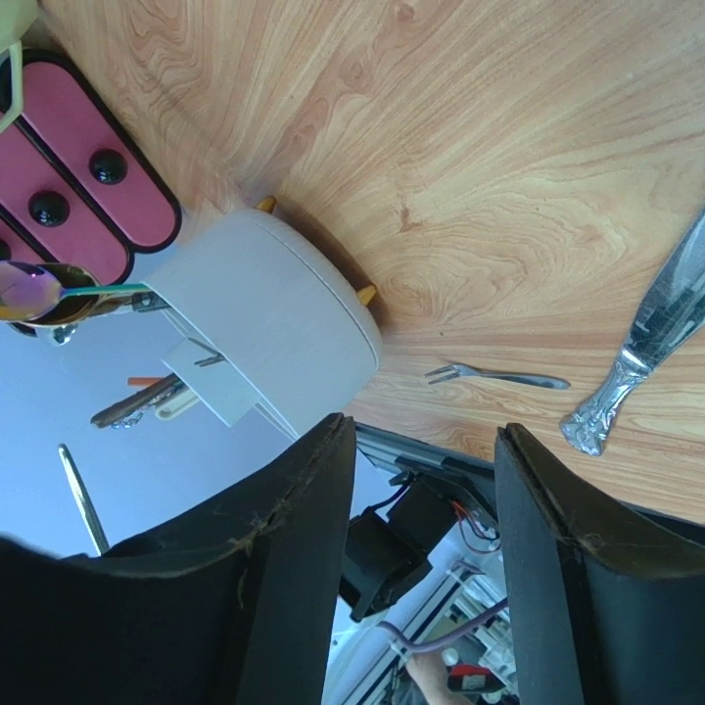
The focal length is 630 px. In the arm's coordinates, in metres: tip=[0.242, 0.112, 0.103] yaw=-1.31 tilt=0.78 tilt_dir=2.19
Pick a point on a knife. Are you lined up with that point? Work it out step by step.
Knife: at (697, 286)
Spot straight below the gripper: (644, 190)
Error right in the picture: about 0.027 m
Error up in the picture: about -0.018 m
Picture right, in the arm's axes = (cos(yaw), sin(yaw)) = (cos(-1.31), sin(-1.31)) = (0.258, -0.966)
Picture up, in the arm's axes = (-sin(yaw), cos(yaw)) = (0.966, 0.258)
Move = error right * picture right + error up * picture up = 0.027 * (0.258, -0.966) + (-0.018) * (0.966, 0.258) = (-0.010, -0.031) m
New position = tip + move = (0.242, 0.112) + (-0.010, -0.031) = (0.232, 0.081) m
Length of the move = sqrt((-0.010)^2 + (-0.031)^2) = 0.033 m
Lined up (within 0.02 m)? 0.033 >= 0.02, so no
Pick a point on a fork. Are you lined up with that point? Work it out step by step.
Fork: at (497, 378)
Spot straight below the gripper: (644, 190)
Error right in the picture: about -0.033 m
Error up in the picture: about -0.194 m
Picture right, in the arm's axes = (cos(yaw), sin(yaw)) = (cos(-1.31), sin(-1.31)) = (0.258, -0.966)
Picture up, in the arm's axes = (-sin(yaw), cos(yaw)) = (0.966, 0.258)
Move = error right * picture right + error up * picture up = -0.033 * (0.258, -0.966) + (-0.194) * (0.966, 0.258) = (-0.196, -0.018) m
New position = tip + move = (0.242, 0.112) + (-0.196, -0.018) = (0.046, 0.094) m
Length of the move = sqrt((-0.196)^2 + (-0.018)^2) = 0.197 m
Lined up (within 0.02 m)? 0.197 >= 0.02, so no
